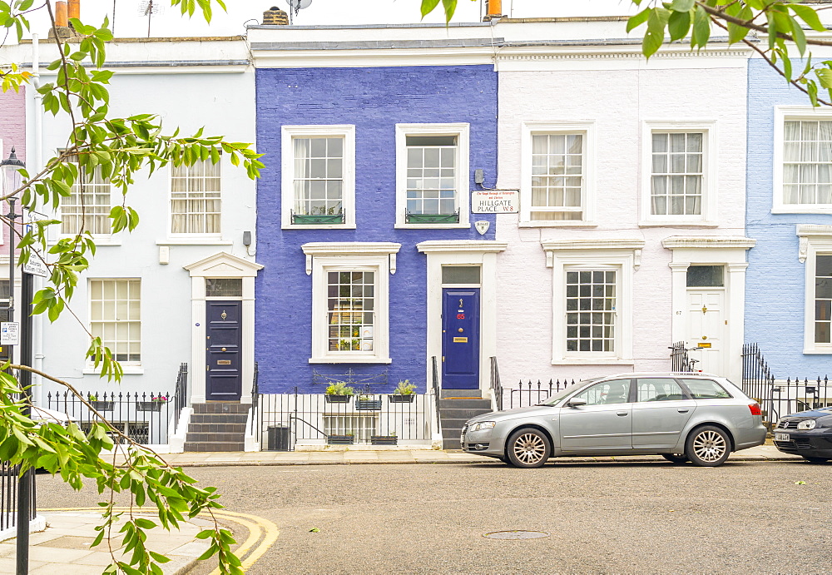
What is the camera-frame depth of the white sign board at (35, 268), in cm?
706.1
